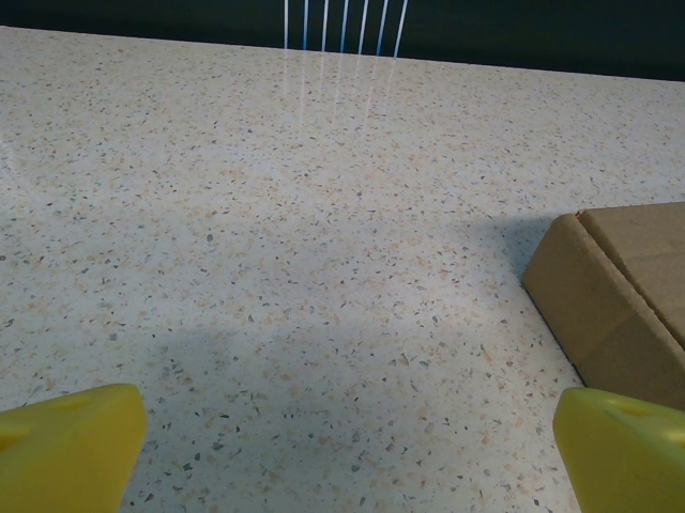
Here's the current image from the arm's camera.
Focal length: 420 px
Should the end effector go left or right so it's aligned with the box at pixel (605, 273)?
right

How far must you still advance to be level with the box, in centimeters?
8.5

